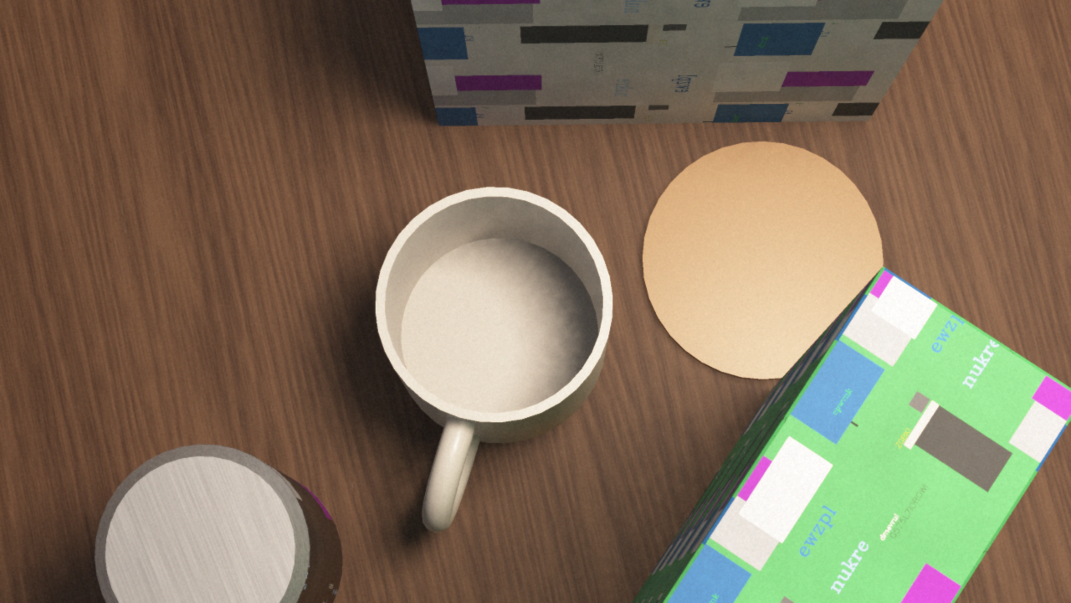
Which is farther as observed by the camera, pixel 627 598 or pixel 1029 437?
pixel 627 598

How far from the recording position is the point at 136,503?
2.342 feet

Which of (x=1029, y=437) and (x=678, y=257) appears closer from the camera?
(x=1029, y=437)

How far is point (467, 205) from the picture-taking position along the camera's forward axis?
2.535 feet

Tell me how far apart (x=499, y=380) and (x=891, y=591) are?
30.9 centimetres

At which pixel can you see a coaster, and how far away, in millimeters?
[757, 255], 842 millimeters

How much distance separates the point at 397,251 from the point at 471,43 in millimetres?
74

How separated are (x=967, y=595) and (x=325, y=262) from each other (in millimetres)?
259

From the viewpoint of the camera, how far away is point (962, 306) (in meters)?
0.843

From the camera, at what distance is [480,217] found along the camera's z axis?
2.620 ft

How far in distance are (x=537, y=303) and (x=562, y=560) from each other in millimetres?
92

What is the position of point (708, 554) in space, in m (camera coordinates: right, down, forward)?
(0.041, 0.059, 0.548)

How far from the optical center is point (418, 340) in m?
0.839

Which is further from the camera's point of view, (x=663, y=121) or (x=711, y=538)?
(x=663, y=121)

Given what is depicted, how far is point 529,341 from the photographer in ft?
2.751

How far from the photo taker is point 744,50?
74.6 centimetres

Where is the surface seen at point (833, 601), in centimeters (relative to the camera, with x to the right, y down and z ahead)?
(7.0, 7.0, 54.6)

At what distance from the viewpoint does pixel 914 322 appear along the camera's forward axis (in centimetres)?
55.5
